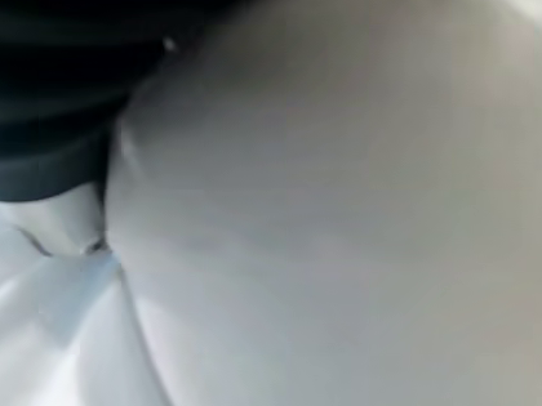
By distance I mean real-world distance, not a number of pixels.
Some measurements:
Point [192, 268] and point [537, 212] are 91 millimeters apart.
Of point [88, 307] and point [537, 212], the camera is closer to point [537, 212].
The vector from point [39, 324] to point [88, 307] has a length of 24 millimeters.
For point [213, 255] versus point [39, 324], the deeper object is point [39, 324].
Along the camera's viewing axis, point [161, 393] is 113 millimeters out.
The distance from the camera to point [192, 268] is 109 millimeters.
